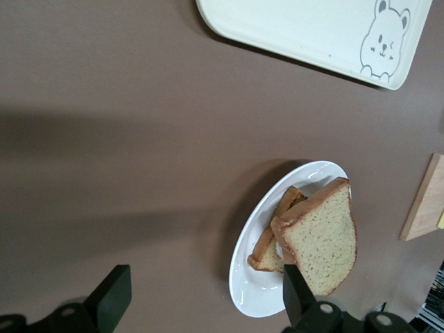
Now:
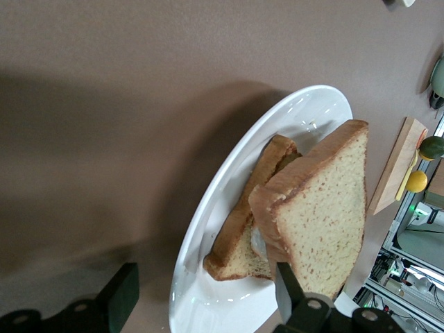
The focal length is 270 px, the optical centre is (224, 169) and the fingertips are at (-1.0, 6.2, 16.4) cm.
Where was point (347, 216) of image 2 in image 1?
[338, 236]
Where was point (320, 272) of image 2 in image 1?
[319, 271]
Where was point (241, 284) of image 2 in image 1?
[271, 277]
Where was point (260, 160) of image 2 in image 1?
[281, 201]
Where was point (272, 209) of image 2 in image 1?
[281, 229]
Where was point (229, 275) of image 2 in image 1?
[262, 267]
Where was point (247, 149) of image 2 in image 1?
[272, 195]
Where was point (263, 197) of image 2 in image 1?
[277, 223]
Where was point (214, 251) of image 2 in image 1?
[254, 253]
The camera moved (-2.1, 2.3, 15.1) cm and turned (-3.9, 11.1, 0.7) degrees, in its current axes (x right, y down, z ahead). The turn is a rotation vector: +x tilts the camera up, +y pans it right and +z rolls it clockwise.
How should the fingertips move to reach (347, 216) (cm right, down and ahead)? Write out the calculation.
In image 1: (338, 236)
Lens distortion: small
With the camera's turn undone = (338, 236) rotated by (3.9, -11.1, -0.7) degrees = (280, 212)
Shift in x = 280 - 347 = -67 px
Pixels from centre = 280 - 224 = 56 px
Depth = (focal length * move right - pixels from centre * move ahead) / shift = (270 * (-2.1) - 56 * 15.1) / (-67) = (-567 - 845.6) / (-67) = -1412.6 / (-67) = 21.1 cm
Right of the camera = (x - centre x) * depth / focal length = (347 - 224) * 21.1 / 270 = 9.6 cm
Down from the camera = (y - centre y) * depth / focal length = (216 - 169) * 21.1 / 270 = 3.7 cm
From the fingertips = (right, down, depth) - fingertips = (9.6, 3.7, 21.1) - (-1.0, 6.2, 16.4) = (10.6, -2.5, 4.7) cm
Is that point where the fingertips would close? no
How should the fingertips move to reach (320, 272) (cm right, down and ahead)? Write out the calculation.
In image 1: (319, 271)
Lens distortion: small
With the camera's turn undone = (319, 271) rotated by (3.9, -11.1, -0.7) degrees = (263, 246)
Shift in x = 263 - 320 = -57 px
Pixels from centre = 263 - 224 = 39 px
Depth = (focal length * move right - pixels from centre * move ahead) / shift = (270 * (-2.1) - 39 * 15.1) / (-57) = (-567 - 588.9) / (-57) = -1155.9 / (-57) = 20.3 cm
Right of the camera ~ 7.4 cm
Down from the camera ~ 7.9 cm
From the fingertips = (right, down, depth) - fingertips = (7.4, 7.9, 20.3) - (-1.0, 6.2, 16.4) = (8.4, 1.7, 3.9) cm
Is that point where the fingertips would close? no
